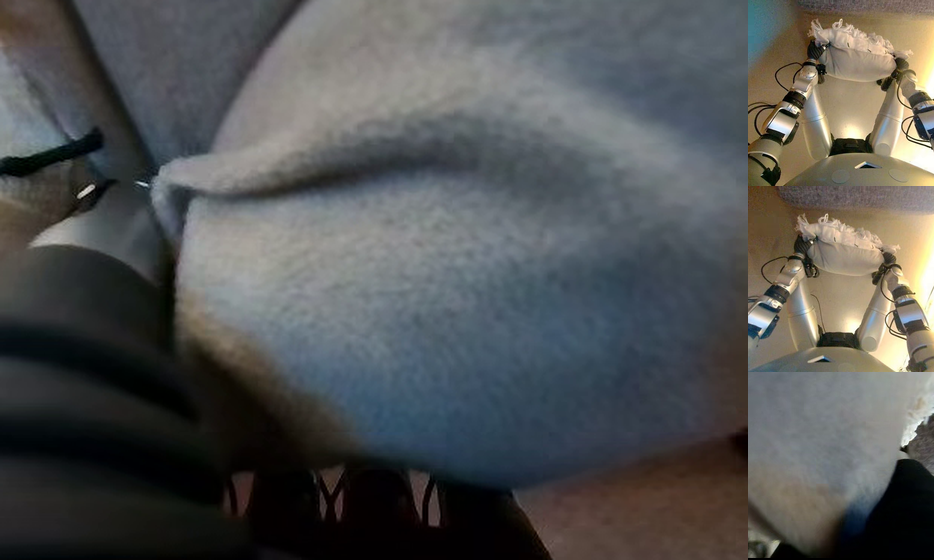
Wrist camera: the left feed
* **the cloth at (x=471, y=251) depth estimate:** 5.9 cm
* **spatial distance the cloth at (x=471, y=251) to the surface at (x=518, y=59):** 2.2 cm
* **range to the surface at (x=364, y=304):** 6.3 cm
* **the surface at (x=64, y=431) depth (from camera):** 4.4 cm
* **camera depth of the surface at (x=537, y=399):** 6.7 cm
